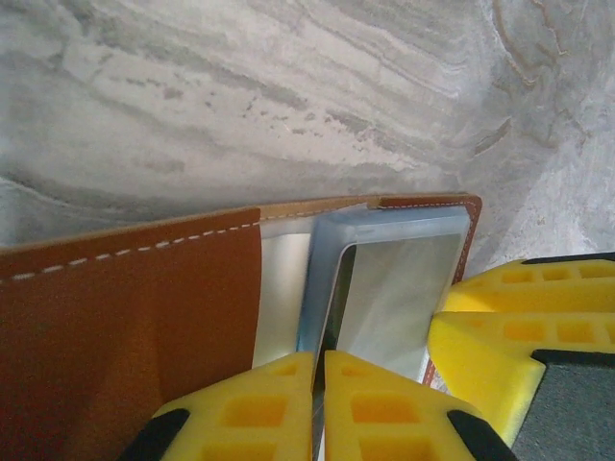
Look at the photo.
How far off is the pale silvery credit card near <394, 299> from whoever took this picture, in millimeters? About 105 millimeters.
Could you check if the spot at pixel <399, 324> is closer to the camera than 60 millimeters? no
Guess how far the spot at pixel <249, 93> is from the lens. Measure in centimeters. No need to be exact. Estimated at 7 centimeters.
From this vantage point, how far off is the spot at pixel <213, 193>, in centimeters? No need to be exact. Close to 7 centimeters.
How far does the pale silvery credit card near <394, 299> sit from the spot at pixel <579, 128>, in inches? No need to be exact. About 6 inches apart.
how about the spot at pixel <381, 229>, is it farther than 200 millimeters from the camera no
